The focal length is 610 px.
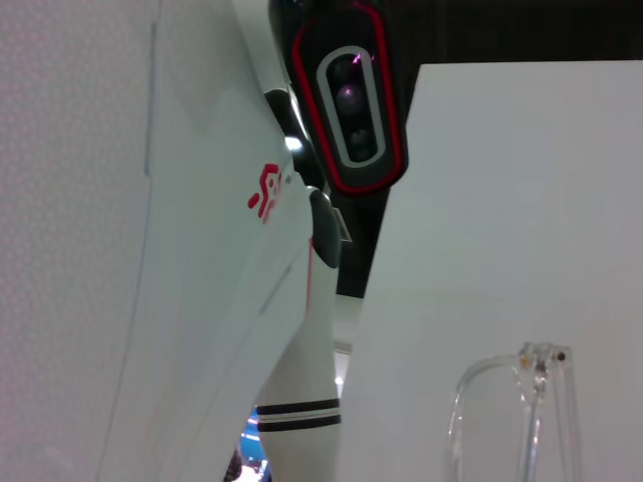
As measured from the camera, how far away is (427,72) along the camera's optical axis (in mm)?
1012

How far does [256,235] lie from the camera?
0.292m

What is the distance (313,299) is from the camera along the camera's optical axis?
474 millimetres

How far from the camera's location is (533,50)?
112.63 inches

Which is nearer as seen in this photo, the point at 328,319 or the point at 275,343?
the point at 275,343

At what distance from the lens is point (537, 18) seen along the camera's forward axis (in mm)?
2720

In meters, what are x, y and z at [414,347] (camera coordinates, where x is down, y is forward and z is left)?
(0.143, 0.831, -0.118)

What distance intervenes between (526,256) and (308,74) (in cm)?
64.1

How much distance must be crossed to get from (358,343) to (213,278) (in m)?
0.609

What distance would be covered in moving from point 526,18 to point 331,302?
2.632 metres

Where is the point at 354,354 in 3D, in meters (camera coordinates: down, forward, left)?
(0.157, 0.852, -0.037)

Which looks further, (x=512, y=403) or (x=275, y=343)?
(x=512, y=403)

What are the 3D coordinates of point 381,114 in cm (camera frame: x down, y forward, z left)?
(-6.2, 29.4, -2.6)

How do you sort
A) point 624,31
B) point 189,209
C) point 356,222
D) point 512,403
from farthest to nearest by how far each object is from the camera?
point 356,222
point 624,31
point 512,403
point 189,209

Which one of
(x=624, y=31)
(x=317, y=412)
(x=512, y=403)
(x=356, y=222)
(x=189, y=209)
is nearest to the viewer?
(x=189, y=209)

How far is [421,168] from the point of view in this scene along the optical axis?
941 mm

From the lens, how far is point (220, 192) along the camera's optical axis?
0.248 meters

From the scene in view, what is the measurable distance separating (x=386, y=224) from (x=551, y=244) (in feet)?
0.768

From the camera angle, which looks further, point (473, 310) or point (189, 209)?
point (473, 310)

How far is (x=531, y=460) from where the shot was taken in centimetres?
73.1

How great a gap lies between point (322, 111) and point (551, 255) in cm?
62.6

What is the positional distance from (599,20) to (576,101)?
202.6cm

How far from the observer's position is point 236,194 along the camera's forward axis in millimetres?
259
